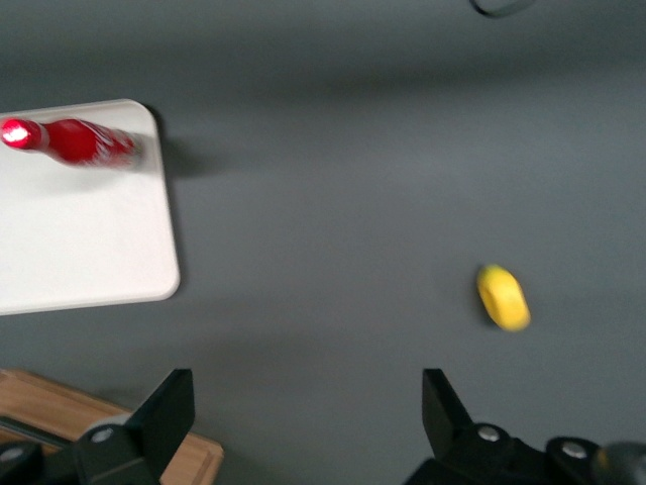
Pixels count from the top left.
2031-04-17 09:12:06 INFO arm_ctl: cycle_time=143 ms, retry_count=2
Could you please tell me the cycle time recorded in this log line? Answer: 143 ms
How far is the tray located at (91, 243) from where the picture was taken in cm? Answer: Its depth is about 53.5 centimetres.
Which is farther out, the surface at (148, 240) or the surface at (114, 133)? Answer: The surface at (148, 240) is farther.
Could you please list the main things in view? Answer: Red bottle, white tray, yellow object, wooden item, black gripper fingers
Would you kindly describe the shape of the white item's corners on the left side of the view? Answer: Rounded corners
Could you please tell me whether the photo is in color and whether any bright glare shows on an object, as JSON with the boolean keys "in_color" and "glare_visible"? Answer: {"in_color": true, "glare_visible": true}
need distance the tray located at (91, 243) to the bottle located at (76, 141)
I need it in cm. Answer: Just about 18.6 centimetres.
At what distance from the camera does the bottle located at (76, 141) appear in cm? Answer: Around 39.8 centimetres.
